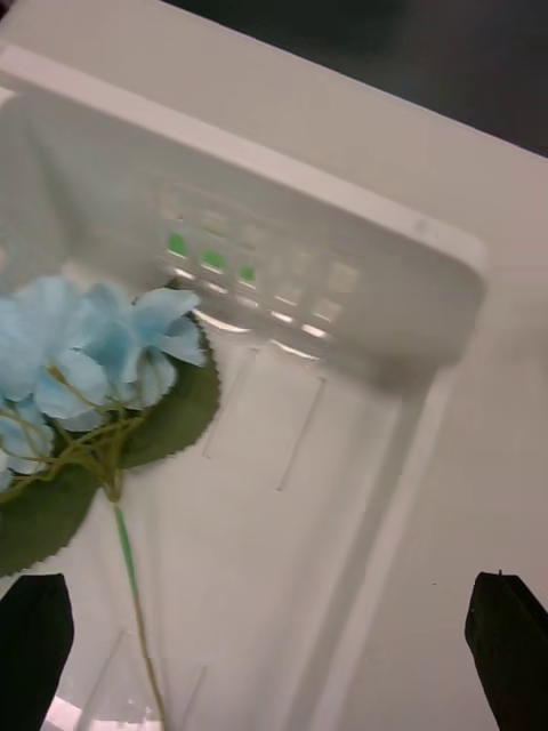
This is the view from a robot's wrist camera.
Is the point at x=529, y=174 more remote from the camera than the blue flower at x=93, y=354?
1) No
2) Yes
2
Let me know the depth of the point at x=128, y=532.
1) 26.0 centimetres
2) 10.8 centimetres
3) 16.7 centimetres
1
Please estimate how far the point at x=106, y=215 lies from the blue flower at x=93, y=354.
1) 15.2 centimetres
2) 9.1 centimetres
2
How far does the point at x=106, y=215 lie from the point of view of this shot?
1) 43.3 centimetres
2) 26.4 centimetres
2
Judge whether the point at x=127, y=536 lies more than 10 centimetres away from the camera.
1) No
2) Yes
2
